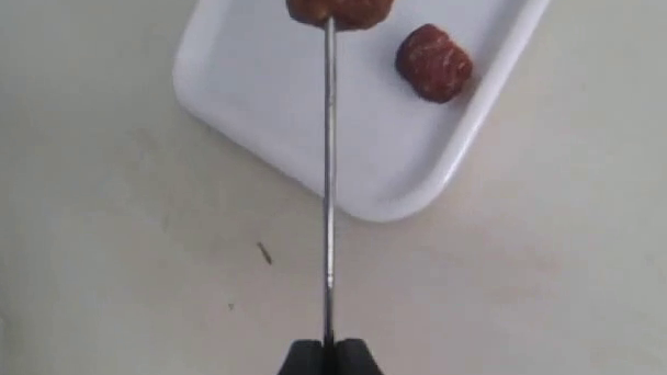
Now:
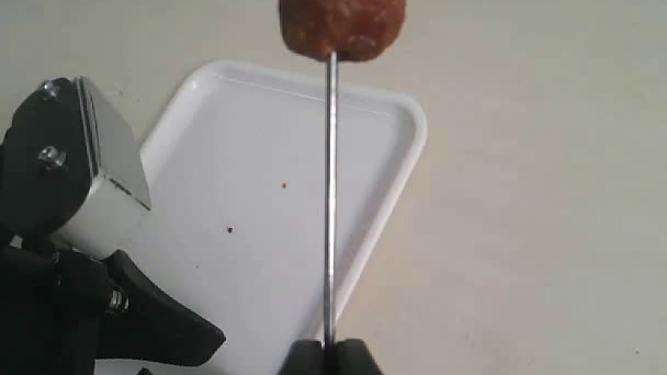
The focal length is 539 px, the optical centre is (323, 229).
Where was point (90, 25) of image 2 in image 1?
out of view
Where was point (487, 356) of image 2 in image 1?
out of view
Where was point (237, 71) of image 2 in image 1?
out of view
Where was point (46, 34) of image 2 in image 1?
out of view
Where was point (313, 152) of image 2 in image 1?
out of view
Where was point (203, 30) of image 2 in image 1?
out of view
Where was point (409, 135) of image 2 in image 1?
out of view
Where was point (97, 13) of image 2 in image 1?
out of view
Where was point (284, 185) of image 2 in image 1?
out of view
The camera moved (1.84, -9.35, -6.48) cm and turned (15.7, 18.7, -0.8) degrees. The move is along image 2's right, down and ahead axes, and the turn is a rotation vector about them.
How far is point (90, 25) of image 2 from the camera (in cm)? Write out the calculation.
In image 1: out of view, so can't triangulate
Depth by eye ≈ 49.1 cm
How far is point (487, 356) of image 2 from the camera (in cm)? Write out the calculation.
In image 1: out of view, so can't triangulate
Depth by eye ≈ 25.0 cm
